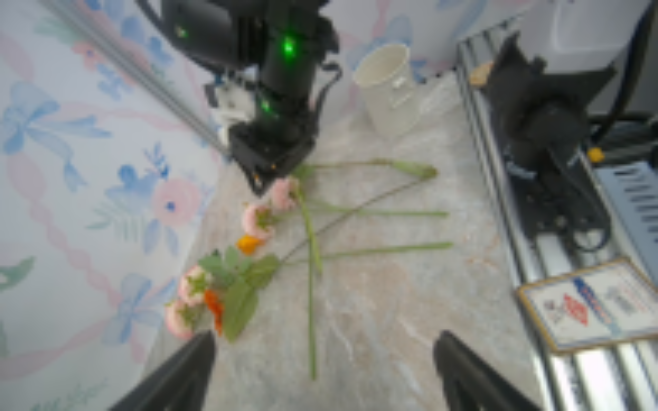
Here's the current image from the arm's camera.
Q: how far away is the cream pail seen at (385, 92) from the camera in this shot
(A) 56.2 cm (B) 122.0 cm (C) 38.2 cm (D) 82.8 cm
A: C
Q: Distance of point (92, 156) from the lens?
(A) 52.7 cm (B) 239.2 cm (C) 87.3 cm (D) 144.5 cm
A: A
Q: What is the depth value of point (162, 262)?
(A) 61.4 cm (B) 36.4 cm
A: A
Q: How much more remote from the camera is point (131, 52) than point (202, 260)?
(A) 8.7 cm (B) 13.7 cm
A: B
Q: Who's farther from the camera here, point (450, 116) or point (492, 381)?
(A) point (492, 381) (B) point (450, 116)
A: B
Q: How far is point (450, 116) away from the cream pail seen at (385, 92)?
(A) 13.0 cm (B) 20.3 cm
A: A
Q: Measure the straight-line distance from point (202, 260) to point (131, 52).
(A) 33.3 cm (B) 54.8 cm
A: B
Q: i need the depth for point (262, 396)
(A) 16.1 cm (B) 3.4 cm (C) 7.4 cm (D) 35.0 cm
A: D
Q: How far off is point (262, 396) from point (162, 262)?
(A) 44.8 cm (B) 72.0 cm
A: A
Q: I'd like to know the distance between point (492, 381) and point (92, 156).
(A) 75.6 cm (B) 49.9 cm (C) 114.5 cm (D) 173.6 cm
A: A
